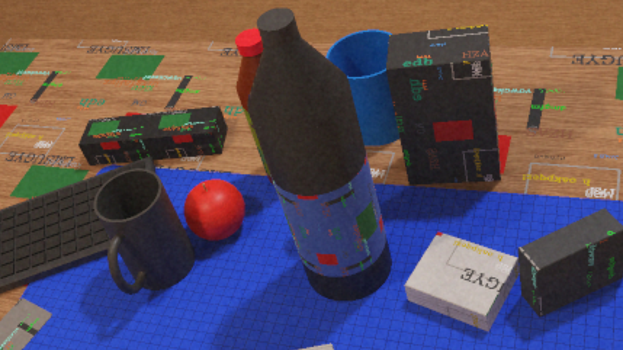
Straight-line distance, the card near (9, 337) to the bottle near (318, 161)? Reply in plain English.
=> My estimate is 0.427 metres.
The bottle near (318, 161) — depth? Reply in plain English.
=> The bottle near (318, 161) sits about 0.677 metres away.
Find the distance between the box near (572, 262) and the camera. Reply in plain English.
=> Close to 0.722 metres.
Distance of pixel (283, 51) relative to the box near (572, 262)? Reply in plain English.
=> It comes to 0.311 metres.
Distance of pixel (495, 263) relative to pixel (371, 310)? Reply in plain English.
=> They're about 0.125 metres apart.
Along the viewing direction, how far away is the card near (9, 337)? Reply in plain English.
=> The camera is 0.870 metres from the card near (9, 337).
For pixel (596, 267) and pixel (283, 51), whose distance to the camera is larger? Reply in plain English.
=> The farther one is pixel (596, 267).
